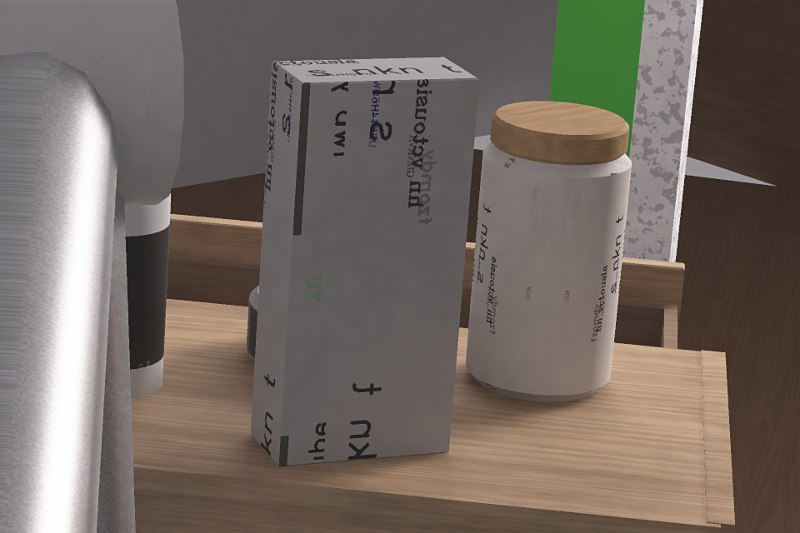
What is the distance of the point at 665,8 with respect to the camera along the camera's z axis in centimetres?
250.8

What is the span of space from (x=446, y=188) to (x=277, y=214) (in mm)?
77

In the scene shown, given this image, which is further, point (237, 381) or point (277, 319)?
point (237, 381)

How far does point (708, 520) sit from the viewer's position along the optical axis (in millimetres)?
1184

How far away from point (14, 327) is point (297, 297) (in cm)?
30.9

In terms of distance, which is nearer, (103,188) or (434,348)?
(103,188)

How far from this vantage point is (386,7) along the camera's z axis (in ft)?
18.906

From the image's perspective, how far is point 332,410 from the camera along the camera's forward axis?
121.0 centimetres

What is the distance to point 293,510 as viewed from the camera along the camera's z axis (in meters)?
1.196

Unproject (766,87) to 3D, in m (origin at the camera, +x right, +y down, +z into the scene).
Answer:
(0.803, -0.392, 5.821)

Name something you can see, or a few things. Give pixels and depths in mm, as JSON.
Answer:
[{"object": "box", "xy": [362, 257], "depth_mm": 1191}]

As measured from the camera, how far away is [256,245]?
161.0 centimetres

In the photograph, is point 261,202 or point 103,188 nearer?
point 103,188

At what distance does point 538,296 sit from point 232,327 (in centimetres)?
18.3

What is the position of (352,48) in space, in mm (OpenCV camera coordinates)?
(-102, -470, 5730)

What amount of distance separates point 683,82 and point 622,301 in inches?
37.69

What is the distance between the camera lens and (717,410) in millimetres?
1318

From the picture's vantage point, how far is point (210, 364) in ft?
4.369
